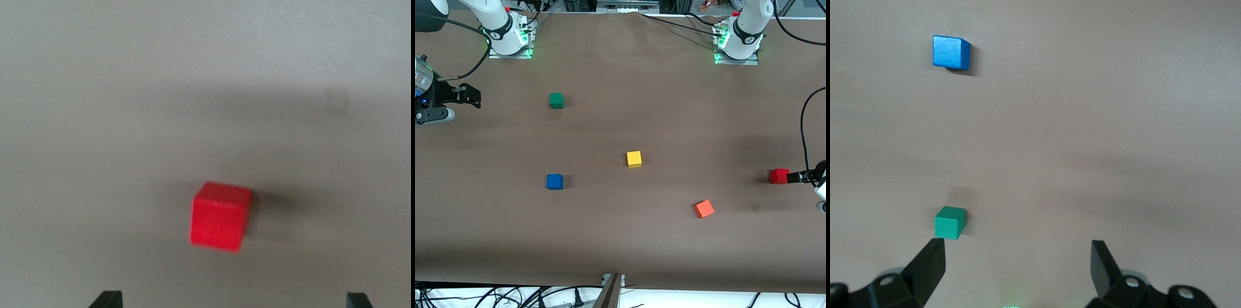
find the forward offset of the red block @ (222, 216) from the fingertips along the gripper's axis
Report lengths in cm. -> 19 cm
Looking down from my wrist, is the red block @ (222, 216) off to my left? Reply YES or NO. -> YES
